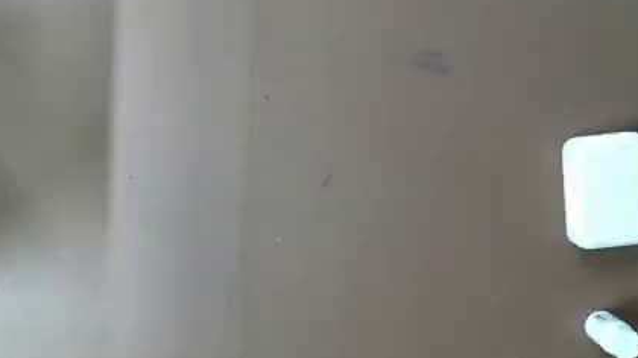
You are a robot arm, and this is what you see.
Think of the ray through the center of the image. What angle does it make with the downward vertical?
5°

